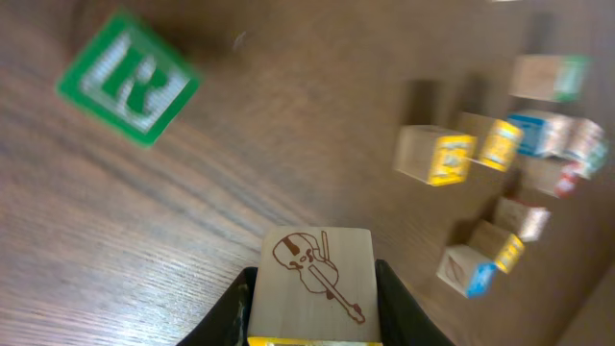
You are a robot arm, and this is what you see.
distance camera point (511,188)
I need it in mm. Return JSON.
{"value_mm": 312}
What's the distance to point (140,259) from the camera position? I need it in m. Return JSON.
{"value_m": 0.148}
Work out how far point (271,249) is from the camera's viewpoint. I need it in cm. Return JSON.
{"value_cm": 8.9}
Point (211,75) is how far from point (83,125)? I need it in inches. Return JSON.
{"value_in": 2.1}
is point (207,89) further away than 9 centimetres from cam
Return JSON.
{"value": true}
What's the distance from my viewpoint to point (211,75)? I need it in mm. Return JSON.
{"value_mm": 137}
